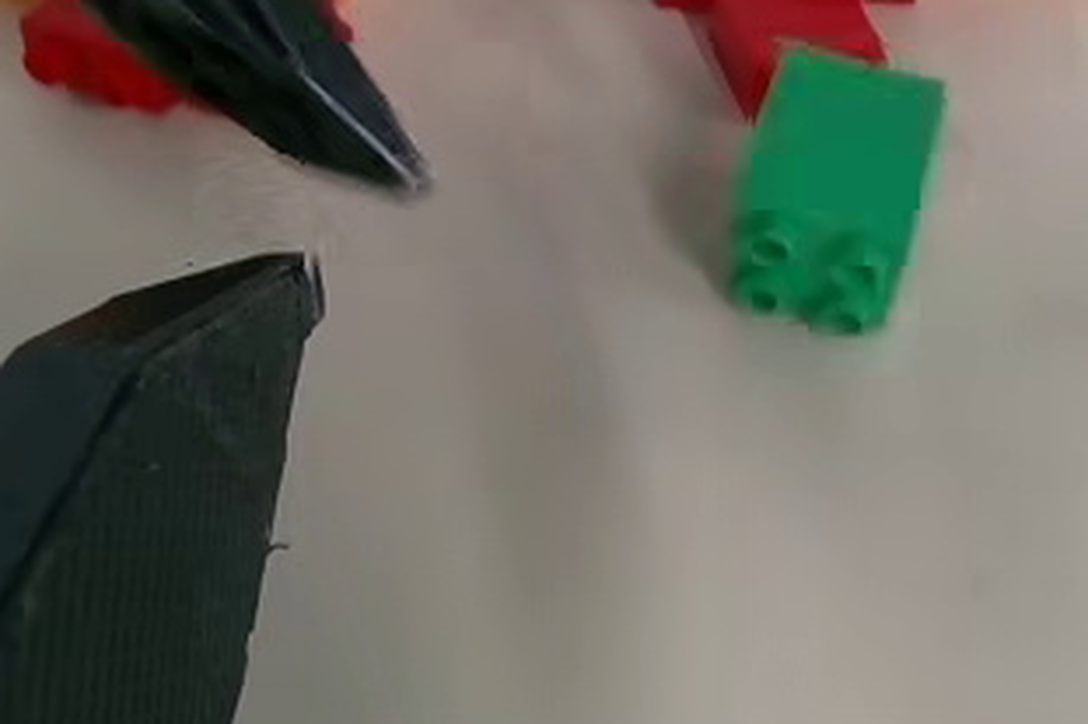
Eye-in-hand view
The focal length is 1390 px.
At its longest, the green block at column 841, row 155 measures roughly 2.0 inches.
The z-distance from the camera to the green block at column 841, row 155 is 9.9 inches.
Width-wise, the green block at column 841, row 155 comes in at 1.3 inches.
